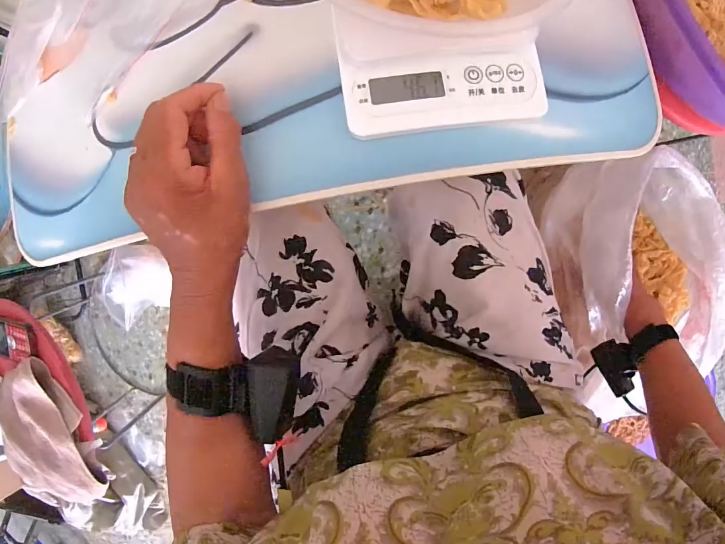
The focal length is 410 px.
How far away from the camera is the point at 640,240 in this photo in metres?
0.525

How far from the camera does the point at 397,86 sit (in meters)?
0.239

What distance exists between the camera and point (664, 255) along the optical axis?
524 millimetres

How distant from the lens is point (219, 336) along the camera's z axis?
0.259 m

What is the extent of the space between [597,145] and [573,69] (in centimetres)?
6.0

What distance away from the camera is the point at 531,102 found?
0.779ft

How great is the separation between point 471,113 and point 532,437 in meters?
0.215

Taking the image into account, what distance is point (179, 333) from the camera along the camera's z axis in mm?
259

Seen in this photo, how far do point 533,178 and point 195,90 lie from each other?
0.585 meters

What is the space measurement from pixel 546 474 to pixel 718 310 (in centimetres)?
37.7

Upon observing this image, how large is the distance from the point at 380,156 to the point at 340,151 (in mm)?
27

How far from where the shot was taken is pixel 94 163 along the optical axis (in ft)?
0.892

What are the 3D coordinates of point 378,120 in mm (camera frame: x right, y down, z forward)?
(9, -94, 243)

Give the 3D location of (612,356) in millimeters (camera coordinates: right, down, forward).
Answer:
(282, 99, 396)

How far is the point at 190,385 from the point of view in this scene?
0.843 ft

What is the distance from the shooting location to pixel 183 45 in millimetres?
251

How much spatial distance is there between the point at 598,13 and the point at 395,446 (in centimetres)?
37.7

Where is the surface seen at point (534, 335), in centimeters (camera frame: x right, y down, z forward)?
(15.8, 6.0, 35.2)
